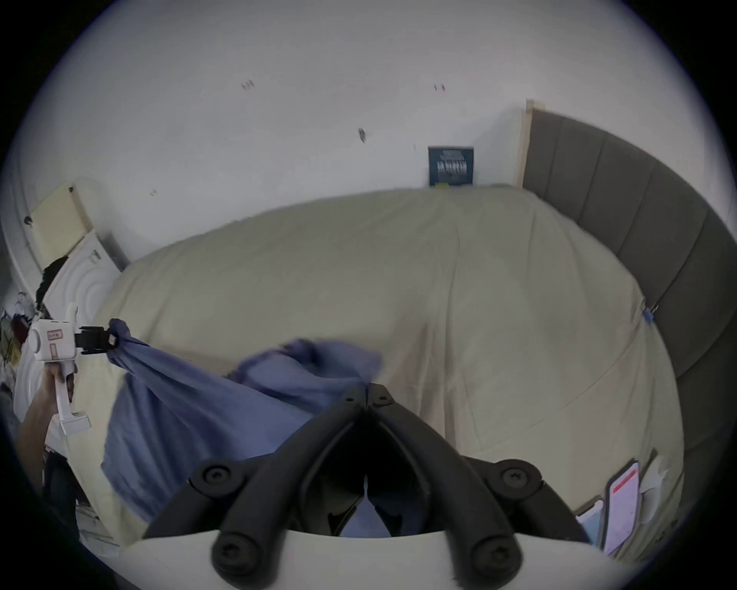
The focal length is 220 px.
What's the straight distance from the surface at column 490, row 440 over to the surface at column 347, row 115? Answer in a sentence.

It comes to 33.4 inches.

What's the straight distance from the surface at column 346, row 300 over to the surface at column 486, row 165? Answer in a sentence.

It comes to 29.9 inches.

What's the straight distance from the surface at column 190, row 263 over to the surface at column 429, row 355? Answer in a sentence.

It comes to 29.0 inches.

Depth of the surface at column 486, row 165 from the viewer? Tell me briefly.

25.8 inches or so.

i need the depth for the surface at column 552, row 244
Tell me briefly.

Somewhere near 14.1 inches.

From this vantage point, how far off is the surface at column 190, row 263? Tell me briefly.

About 21.7 inches from the camera.

